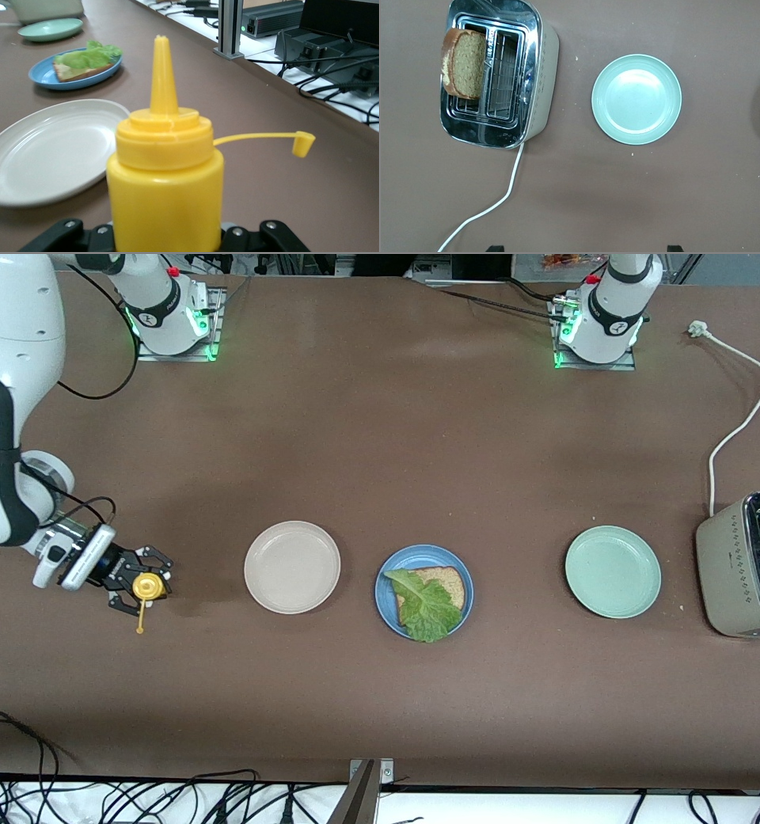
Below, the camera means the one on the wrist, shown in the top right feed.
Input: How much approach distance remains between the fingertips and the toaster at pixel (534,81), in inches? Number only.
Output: 11.7
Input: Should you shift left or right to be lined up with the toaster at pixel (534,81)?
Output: left
